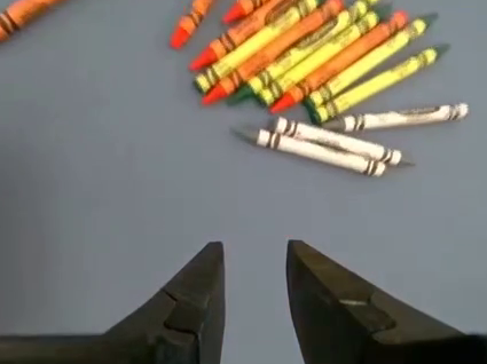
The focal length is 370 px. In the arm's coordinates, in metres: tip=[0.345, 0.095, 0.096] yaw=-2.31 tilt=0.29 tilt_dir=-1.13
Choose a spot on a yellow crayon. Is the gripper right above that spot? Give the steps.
Yellow crayon: pixel (424, 58)
Spot straight below the gripper: (219, 216)
Gap right in the picture ≈ 0.117 m
Gap up in the picture ≈ 0.089 m
Picture right, in the arm's axes = (cos(yaw), sin(yaw)) = (cos(-2.31), sin(-2.31)) = (-0.674, -0.739)
Picture up, in the arm's axes = (-sin(yaw), cos(yaw)) = (0.739, -0.674)
Move = gap right * picture right + gap up * picture up = 0.117 * (-0.674, -0.739) + 0.089 * (0.739, -0.674) = (-0.013, -0.146) m
Target = tip + move = (0.345, 0.095) + (-0.013, -0.146) = (0.332, -0.051) m
Length of the move = sqrt((-0.013)^2 + (-0.146)^2) = 0.147 m
Lined up (within 0.02 m)? 0.147 >= 0.02, so no
